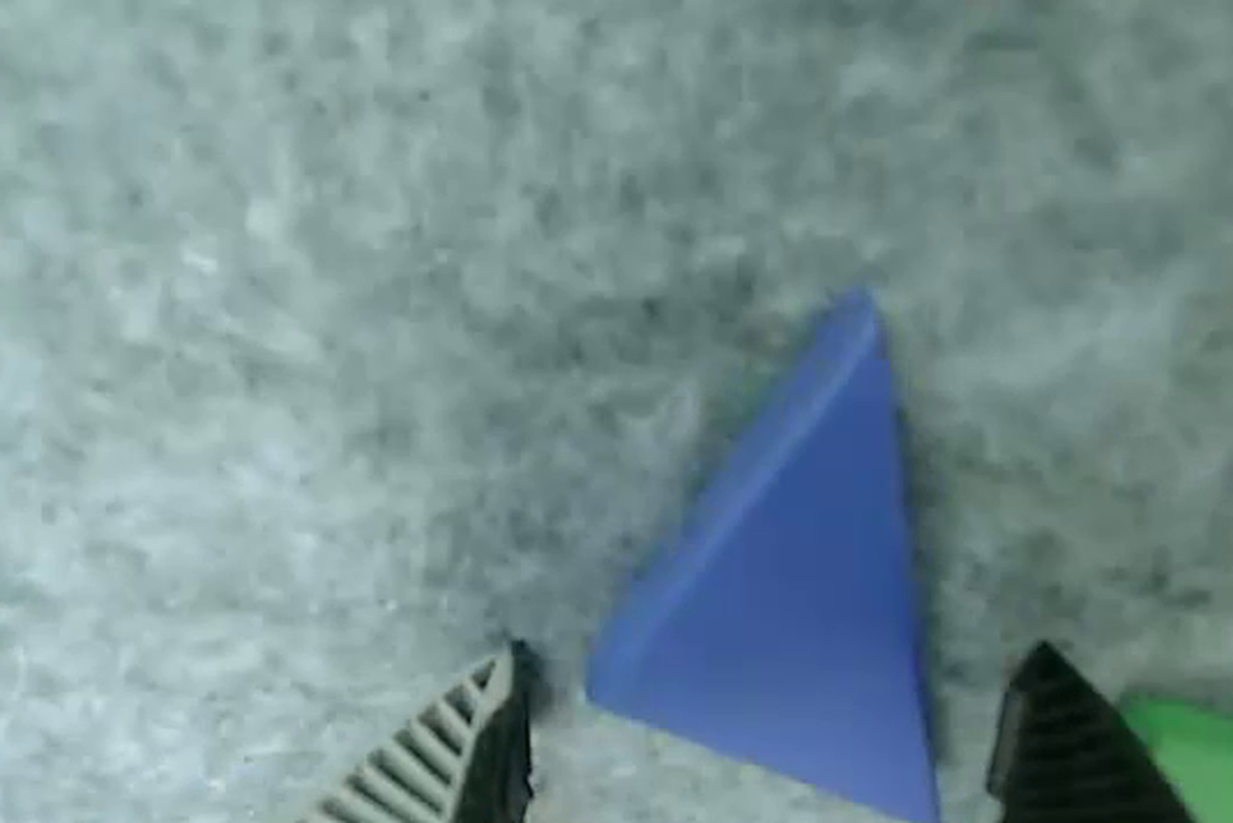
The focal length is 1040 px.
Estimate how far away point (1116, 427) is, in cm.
10.9
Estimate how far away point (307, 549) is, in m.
0.114
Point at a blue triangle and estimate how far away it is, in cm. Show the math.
Pixel: (761, 642)
Endpoints: (635, 586), (908, 558)
Span in pixels = √((908 - 635)² + (586 - 558)²) = 274 px
True span ≈ 3.0 cm
Depth = focal length × true span / span in pixels = 1040 × 3.0 / 274 = 11.4 cm
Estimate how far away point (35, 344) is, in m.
0.100
